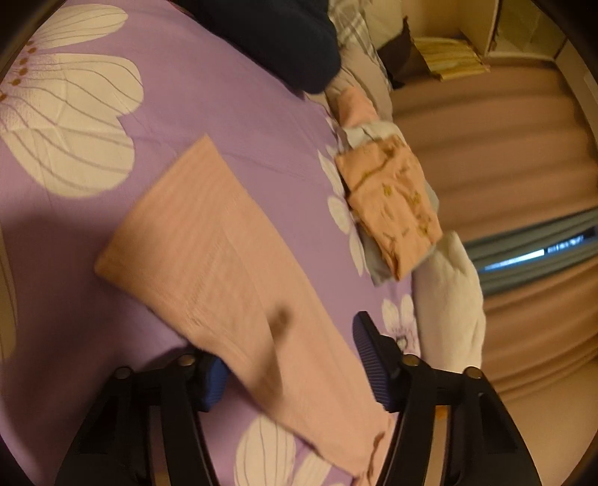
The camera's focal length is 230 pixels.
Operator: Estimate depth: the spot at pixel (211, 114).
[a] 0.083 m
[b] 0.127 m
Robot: [b]
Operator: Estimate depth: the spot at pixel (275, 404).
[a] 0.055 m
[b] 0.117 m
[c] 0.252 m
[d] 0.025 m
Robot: [b]
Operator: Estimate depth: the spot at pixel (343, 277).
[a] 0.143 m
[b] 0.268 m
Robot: [b]
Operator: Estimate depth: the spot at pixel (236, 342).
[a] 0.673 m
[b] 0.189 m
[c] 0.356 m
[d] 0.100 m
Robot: [d]
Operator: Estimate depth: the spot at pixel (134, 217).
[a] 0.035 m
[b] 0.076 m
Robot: [b]
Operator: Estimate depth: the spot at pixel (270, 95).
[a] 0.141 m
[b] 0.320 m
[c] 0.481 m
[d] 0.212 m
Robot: [d]
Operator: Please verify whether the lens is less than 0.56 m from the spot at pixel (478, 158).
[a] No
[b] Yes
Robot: [a]
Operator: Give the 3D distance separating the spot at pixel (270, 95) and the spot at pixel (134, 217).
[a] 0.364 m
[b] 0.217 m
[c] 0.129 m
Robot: [b]
